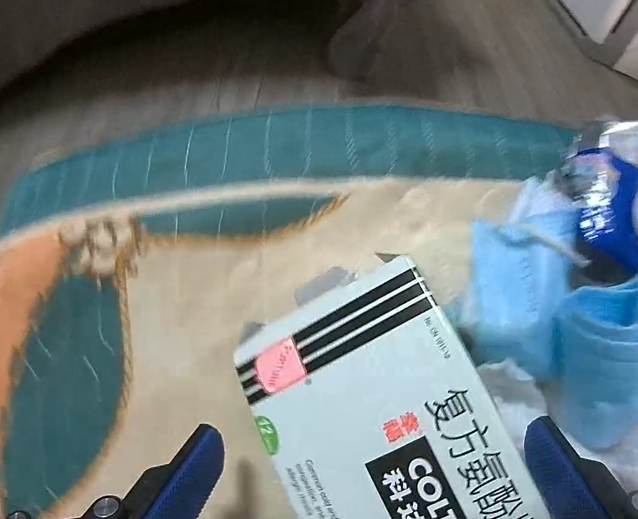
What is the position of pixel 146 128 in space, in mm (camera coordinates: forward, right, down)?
(533, -278, -214)

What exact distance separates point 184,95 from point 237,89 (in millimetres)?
90

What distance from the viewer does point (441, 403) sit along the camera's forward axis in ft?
0.33

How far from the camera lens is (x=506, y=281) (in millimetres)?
127

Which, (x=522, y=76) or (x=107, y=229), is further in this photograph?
(x=522, y=76)

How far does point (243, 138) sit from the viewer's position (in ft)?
0.66

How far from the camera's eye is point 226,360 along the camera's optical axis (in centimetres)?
16.3

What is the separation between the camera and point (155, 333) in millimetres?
167

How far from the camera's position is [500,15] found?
726mm

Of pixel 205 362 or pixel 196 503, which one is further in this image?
pixel 205 362

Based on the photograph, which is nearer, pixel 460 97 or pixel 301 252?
pixel 301 252

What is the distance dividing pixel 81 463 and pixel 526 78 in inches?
33.17

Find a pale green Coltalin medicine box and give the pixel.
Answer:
(375, 454)

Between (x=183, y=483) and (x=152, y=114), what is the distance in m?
0.60

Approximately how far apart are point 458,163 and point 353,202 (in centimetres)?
6.4

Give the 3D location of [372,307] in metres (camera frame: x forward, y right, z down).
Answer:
(0.122, 0.017, 0.016)

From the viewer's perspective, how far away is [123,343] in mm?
165

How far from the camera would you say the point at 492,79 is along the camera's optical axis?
23.35 inches
